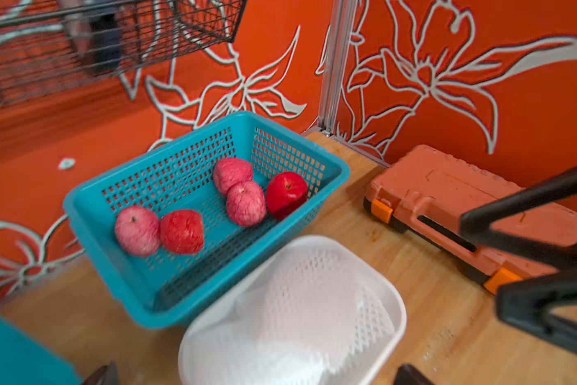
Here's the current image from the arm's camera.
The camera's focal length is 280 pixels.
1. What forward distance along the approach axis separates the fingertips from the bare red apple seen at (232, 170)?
Close to 40.5 centimeters.
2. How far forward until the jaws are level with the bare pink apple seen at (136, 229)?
29.1 centimeters.
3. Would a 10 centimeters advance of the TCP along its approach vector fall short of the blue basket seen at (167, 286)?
yes
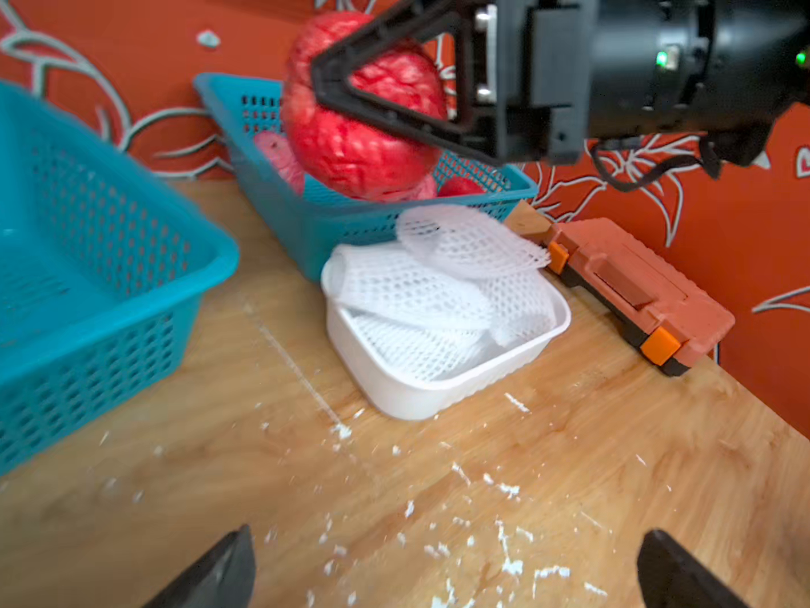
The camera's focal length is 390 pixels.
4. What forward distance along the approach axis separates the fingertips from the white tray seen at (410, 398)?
Close to 17.7 centimeters.
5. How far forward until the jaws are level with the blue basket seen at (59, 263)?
24.8 centimeters.
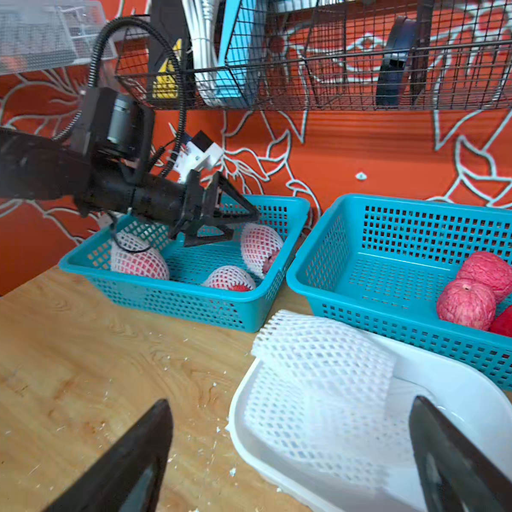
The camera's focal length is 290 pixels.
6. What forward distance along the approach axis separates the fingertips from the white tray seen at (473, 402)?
Close to 13.3 centimeters.
